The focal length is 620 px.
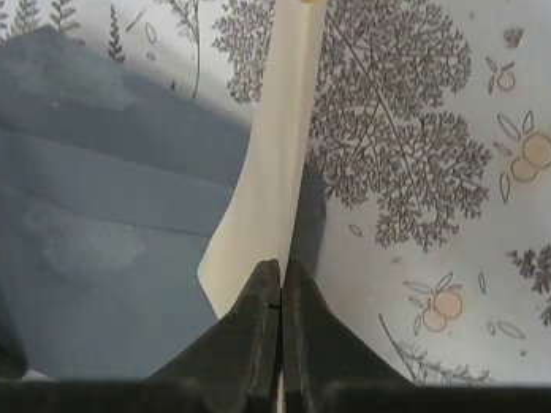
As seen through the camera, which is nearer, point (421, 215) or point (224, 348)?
point (224, 348)

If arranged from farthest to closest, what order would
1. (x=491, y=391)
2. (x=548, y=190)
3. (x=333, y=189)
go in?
(x=333, y=189)
(x=548, y=190)
(x=491, y=391)

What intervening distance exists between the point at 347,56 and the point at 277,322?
13.4 cm

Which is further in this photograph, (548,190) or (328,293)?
(328,293)

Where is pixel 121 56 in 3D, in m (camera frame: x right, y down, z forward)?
(-0.064, -0.062, 0.257)

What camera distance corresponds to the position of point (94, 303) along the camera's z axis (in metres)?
0.280

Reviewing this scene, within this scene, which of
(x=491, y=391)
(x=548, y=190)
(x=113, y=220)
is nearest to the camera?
(x=491, y=391)

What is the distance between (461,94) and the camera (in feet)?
0.667

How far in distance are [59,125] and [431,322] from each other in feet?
0.579

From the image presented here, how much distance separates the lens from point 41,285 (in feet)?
0.954

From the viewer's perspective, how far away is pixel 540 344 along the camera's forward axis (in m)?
0.203

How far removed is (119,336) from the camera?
278mm

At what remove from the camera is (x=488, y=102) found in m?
0.200

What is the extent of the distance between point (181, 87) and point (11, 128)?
92mm

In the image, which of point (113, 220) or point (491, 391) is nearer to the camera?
point (491, 391)

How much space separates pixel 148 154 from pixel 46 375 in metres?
0.123

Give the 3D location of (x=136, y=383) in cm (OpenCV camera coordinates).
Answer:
(-0.8, 1.0, 3.5)

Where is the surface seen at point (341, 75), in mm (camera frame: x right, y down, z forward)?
(23, -46, 219)

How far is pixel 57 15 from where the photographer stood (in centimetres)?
26.8

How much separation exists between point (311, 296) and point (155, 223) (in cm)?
15.2

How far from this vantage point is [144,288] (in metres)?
0.268

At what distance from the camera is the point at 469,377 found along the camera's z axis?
0.704 feet

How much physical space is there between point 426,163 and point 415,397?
18.4 cm
